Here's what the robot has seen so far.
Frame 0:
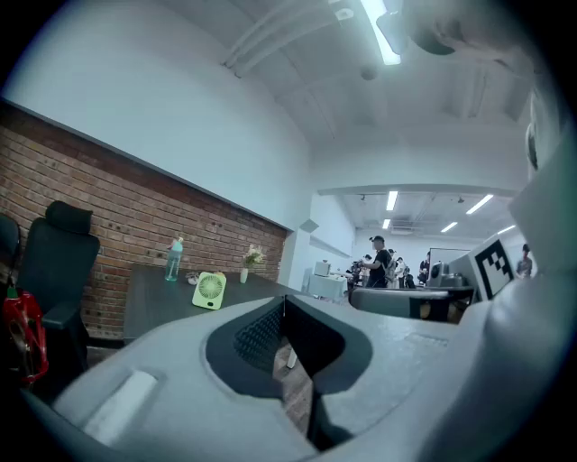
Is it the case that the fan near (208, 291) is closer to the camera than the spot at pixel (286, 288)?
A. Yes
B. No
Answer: A. Yes
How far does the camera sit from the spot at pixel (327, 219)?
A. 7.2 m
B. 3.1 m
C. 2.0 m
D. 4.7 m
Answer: B. 3.1 m
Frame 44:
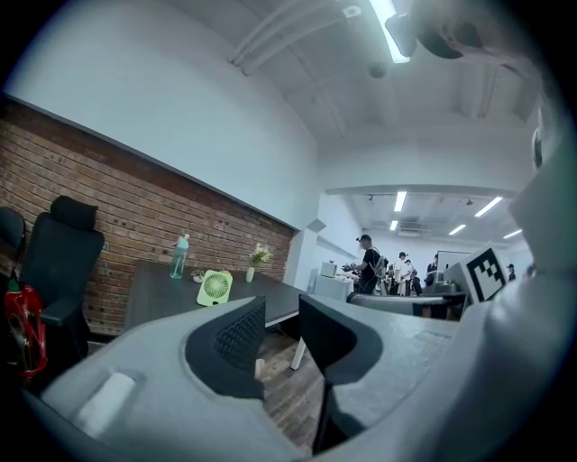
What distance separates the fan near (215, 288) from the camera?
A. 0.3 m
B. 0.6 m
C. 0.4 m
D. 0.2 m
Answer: B. 0.6 m
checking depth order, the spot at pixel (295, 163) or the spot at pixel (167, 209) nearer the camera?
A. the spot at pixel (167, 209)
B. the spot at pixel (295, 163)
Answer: A. the spot at pixel (167, 209)
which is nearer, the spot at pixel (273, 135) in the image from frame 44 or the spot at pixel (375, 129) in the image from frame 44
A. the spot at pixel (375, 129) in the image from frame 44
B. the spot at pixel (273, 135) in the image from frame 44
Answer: B. the spot at pixel (273, 135) in the image from frame 44
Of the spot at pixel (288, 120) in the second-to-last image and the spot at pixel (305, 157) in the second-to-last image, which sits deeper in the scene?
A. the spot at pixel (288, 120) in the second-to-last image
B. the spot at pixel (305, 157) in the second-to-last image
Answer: B. the spot at pixel (305, 157) in the second-to-last image
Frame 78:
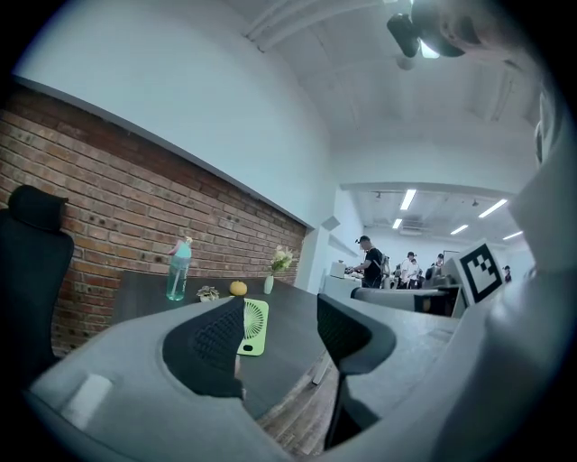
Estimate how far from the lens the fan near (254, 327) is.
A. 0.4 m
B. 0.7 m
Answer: A. 0.4 m
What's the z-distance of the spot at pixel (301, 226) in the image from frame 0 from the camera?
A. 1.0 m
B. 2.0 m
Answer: B. 2.0 m
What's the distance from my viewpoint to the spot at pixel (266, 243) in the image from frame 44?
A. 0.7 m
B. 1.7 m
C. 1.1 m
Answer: B. 1.7 m
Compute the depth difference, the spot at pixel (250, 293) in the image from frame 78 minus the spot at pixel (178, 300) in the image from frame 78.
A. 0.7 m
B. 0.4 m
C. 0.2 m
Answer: B. 0.4 m
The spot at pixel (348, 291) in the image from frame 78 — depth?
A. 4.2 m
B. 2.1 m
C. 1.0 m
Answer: B. 2.1 m
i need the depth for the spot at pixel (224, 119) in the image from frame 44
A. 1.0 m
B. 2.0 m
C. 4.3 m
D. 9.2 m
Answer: A. 1.0 m
